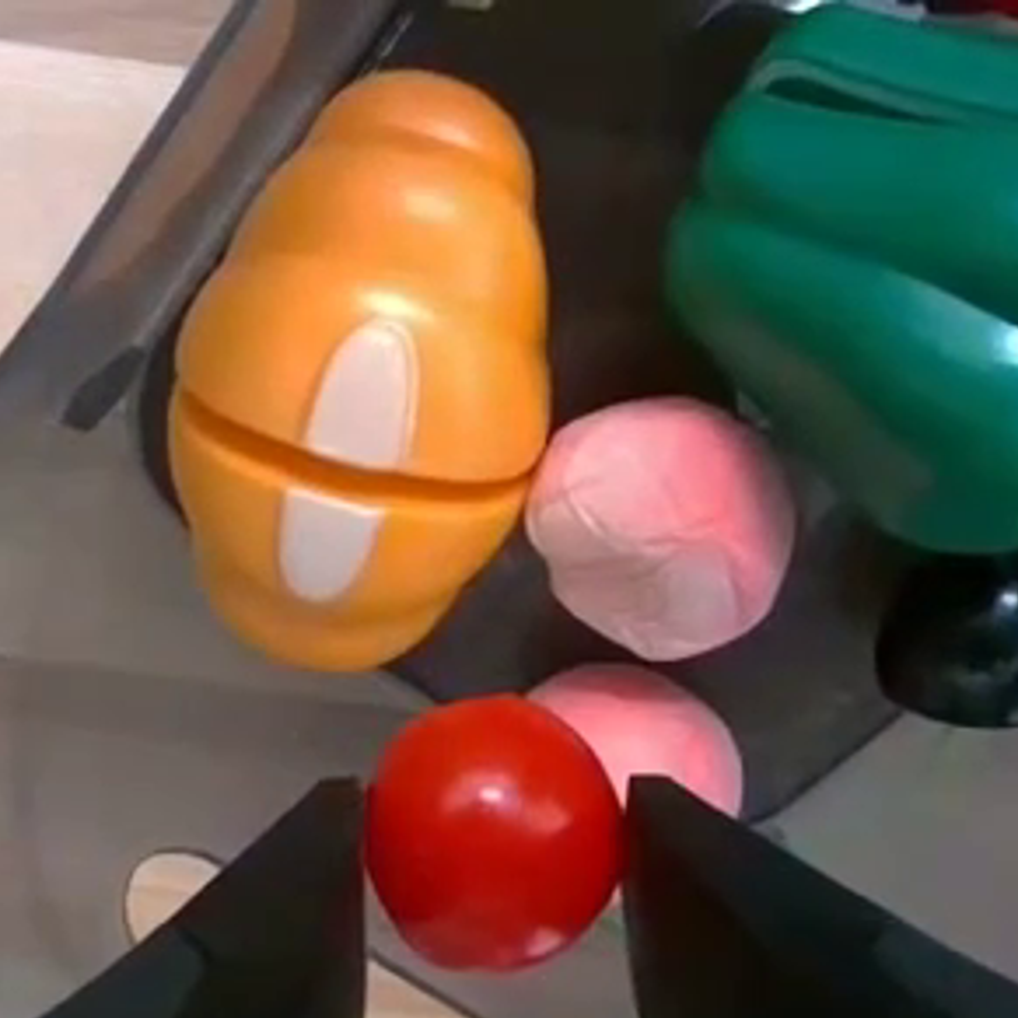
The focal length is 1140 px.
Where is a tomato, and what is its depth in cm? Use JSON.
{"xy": [491, 827], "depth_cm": 9.6}
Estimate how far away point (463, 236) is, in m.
0.12
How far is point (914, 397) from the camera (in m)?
0.10
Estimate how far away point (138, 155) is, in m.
0.14
